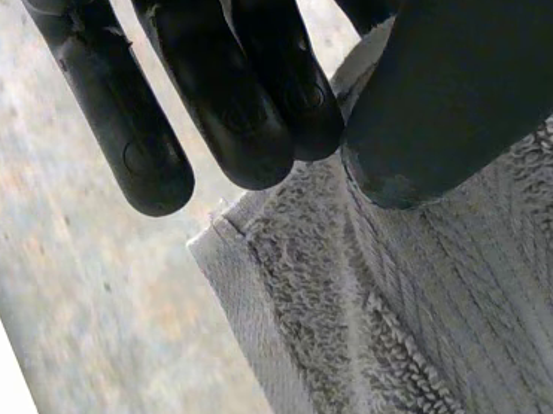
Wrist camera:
<question>Say the depth of the spot at 169,249. I need it in millimetres.</question>
<answer>about 703 mm</answer>
<question>How far is the spot at 0,189 from where the picture was taken? I need it in millimetres.</question>
<answer>about 717 mm</answer>
<question>how far away is the spot at 55,121 from the camera in this shot
I need it in millimetres.</question>
<answer>about 727 mm</answer>
<question>Distance from the spot at 0,189 to the spot at 52,170? I need it in millimetres.</question>
<answer>about 64 mm</answer>
